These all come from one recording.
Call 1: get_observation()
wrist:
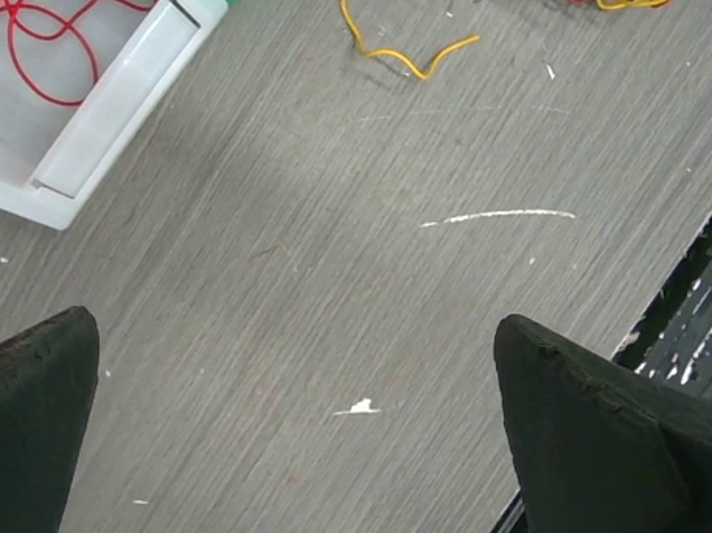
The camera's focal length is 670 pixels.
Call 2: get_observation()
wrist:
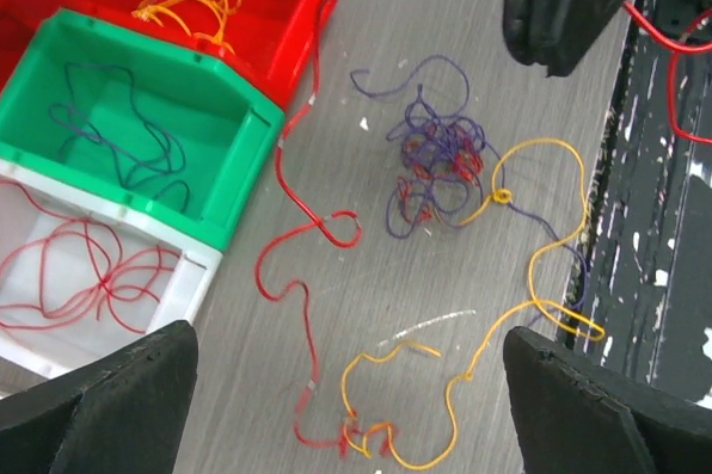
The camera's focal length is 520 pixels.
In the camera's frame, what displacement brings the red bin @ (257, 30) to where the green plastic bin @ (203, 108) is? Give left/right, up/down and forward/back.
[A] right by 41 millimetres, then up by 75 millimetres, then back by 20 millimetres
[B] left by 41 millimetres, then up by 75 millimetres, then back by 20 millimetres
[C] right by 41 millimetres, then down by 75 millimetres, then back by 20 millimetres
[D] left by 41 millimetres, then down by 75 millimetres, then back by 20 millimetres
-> D
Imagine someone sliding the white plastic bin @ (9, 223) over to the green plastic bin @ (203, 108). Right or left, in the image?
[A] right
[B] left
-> A
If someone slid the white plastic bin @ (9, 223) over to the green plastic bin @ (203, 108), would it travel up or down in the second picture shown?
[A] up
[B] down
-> A
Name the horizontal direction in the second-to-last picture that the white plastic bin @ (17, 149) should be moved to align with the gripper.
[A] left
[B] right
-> B
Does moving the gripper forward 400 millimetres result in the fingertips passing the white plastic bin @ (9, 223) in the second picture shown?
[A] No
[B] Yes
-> B
